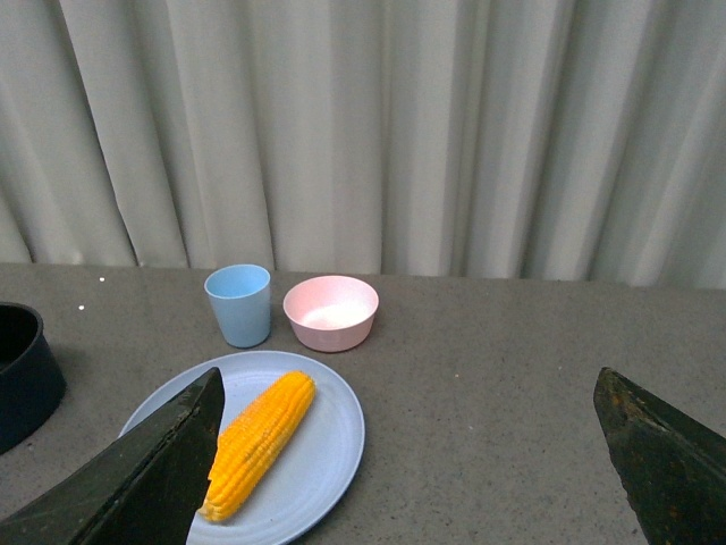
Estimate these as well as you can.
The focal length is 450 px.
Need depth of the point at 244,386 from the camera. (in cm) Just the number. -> 49.6
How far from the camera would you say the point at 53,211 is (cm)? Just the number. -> 71.8
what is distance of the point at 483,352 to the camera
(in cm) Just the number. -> 54.8
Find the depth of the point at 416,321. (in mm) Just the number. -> 607
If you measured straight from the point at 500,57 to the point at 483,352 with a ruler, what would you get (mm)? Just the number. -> 379
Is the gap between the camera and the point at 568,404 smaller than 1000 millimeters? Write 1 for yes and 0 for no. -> 1
